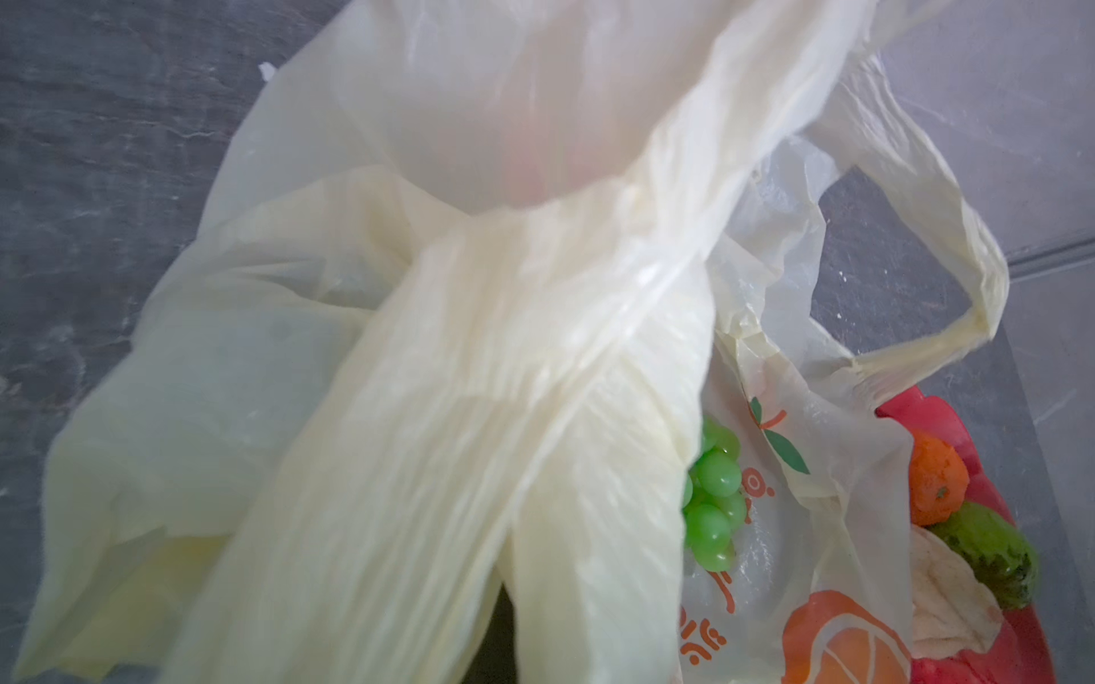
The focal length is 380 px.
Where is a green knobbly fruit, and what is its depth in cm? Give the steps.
Pixel: (716, 471)
Edges: (705, 490), (731, 458)
Span in the image = √((731 - 705)² + (490 - 458)²) = 41 px
Physical span ≈ 2.0 cm
Depth = focal length · physical span / span in the image = 380 · 2.0 / 41 = 18.5 cm
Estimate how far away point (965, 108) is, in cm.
49.4
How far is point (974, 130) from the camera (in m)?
0.51
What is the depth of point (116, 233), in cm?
14.2
